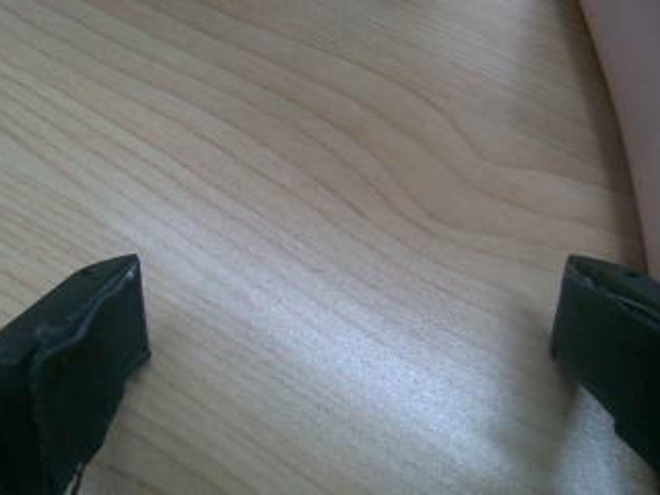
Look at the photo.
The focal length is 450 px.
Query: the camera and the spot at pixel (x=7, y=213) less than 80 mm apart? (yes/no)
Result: no
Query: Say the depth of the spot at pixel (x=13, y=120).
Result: 123 mm
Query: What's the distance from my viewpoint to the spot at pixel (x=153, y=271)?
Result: 106 mm
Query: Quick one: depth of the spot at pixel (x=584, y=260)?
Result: 82 mm
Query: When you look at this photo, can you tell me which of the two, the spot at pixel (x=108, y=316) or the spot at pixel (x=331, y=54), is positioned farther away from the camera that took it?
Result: the spot at pixel (x=331, y=54)
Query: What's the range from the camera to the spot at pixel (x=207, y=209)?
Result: 114 mm
